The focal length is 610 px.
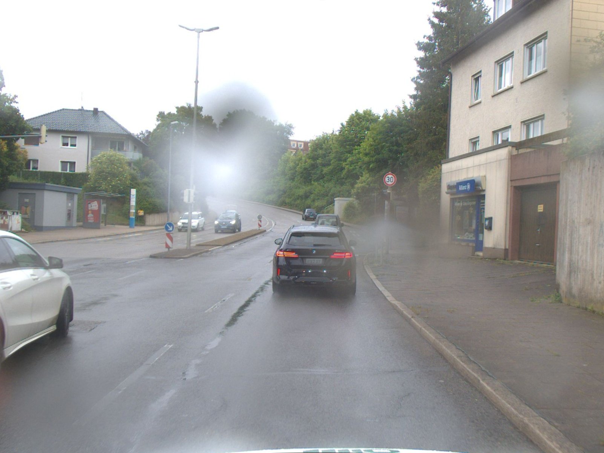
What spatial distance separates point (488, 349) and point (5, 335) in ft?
16.4

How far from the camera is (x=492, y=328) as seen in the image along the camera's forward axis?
27.6 feet

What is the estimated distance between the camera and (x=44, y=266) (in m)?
7.38

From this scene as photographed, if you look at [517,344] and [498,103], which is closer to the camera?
[517,344]

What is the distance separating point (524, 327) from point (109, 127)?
70782 millimetres

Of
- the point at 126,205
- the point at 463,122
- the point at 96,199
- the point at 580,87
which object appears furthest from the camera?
the point at 126,205

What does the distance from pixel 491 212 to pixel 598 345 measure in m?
14.3

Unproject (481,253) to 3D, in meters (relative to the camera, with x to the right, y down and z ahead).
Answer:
(6.46, 0.92, 21.81)

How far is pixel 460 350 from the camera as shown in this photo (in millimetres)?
6892

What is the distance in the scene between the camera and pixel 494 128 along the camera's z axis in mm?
25605

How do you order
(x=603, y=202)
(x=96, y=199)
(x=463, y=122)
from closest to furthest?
(x=603, y=202), (x=463, y=122), (x=96, y=199)

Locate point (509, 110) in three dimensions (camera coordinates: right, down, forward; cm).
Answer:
(835, -445, 2431)

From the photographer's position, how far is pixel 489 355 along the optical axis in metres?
6.63

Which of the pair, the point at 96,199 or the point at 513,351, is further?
the point at 96,199

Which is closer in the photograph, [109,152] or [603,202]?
[603,202]

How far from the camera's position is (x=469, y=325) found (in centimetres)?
855

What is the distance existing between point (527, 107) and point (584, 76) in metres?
9.84

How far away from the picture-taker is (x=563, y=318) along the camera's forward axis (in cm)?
927

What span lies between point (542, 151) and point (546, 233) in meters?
2.31

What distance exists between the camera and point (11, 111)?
1524 inches

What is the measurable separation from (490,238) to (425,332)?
13.4 metres

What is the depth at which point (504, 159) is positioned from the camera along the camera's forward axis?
20.1 meters

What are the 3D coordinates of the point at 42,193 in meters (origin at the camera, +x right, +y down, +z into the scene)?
(-19.20, -2.29, 45.64)
